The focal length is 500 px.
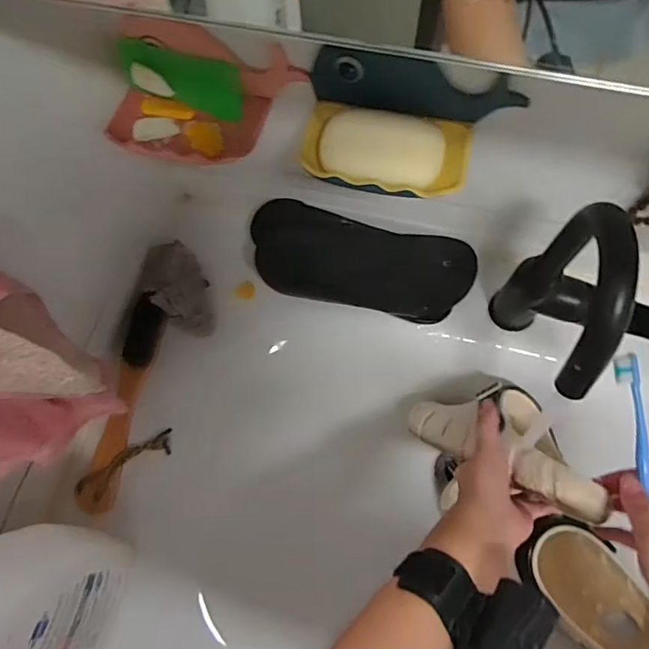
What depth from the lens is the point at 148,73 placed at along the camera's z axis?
1.335 ft

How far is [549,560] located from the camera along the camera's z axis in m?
0.56

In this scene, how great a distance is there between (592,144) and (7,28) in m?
0.47

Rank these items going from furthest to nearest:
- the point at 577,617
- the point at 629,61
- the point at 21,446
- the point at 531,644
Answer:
the point at 629,61 → the point at 577,617 → the point at 21,446 → the point at 531,644

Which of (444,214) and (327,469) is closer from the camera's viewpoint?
(444,214)

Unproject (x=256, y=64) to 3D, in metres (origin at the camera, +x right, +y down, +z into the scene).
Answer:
(-0.054, -0.207, 0.402)

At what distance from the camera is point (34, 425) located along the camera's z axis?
36.5 cm

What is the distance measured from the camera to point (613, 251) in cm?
31.9

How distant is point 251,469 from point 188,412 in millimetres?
112

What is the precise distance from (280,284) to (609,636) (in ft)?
1.58

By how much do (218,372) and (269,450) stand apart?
0.401ft

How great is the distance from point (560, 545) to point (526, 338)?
0.791ft

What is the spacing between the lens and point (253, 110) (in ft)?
1.39

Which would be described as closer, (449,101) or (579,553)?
(449,101)

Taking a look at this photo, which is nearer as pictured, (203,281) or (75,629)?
(75,629)

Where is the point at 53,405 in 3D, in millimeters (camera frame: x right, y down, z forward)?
(-203, 61, 380)

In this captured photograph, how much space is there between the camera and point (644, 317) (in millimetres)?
429

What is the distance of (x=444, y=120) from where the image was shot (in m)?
0.39

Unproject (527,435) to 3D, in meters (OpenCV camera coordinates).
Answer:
(0.173, 0.094, 0.426)

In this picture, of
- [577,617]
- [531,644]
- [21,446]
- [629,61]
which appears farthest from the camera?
[629,61]

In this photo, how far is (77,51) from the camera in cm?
38.0

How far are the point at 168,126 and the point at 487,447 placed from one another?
382 mm

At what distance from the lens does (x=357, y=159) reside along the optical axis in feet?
1.31
